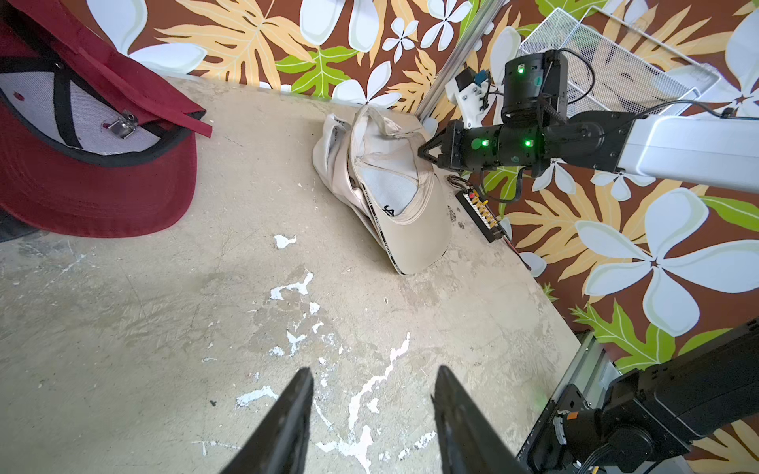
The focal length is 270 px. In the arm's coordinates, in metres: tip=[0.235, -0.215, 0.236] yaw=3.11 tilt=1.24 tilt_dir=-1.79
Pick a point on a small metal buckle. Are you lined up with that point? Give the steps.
Small metal buckle: at (122, 127)
Where the gripper would land if lowered vertically: (261, 445)
Offset right in the picture ≈ -0.254 m
Offset up in the picture ≈ 0.293 m
Picture right, in the arm's axes = (cos(yaw), sin(yaw)) = (cos(3.11), sin(3.11)) = (-1.000, 0.032)
Picture up, in the arm's axes = (-sin(yaw), cos(yaw)) = (-0.032, -1.000)
Move = offset right × picture right + offset up × picture up = -0.254 × (-1.000, 0.032) + 0.293 × (-0.032, -1.000) = (0.245, -0.301) m
Goal = tip + move = (0.235, -0.215) + (0.245, -0.301) = (0.480, -0.516) m
Distance to move = √(0.245² + (-0.301)²) = 0.388 m
Lined up (within 0.02 m)? 0.388 ≥ 0.02, so no
